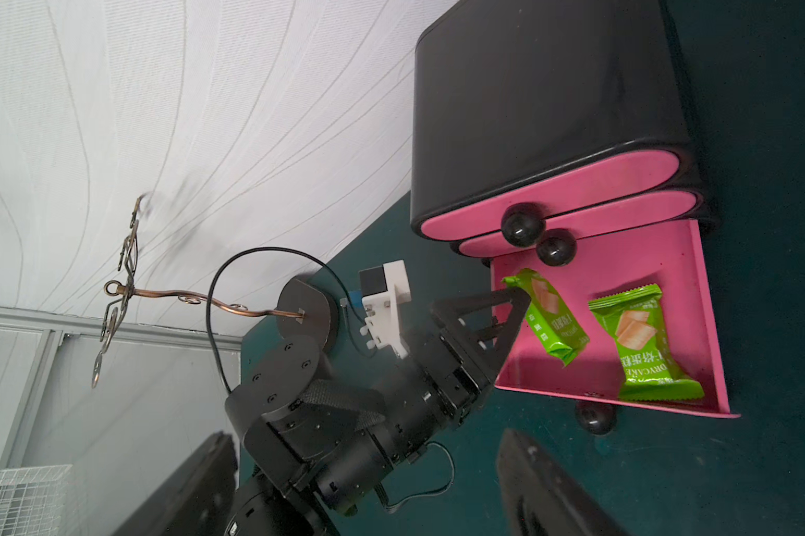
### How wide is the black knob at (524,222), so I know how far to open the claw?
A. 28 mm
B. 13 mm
A

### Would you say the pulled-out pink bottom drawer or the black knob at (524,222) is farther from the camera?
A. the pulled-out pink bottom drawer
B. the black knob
A

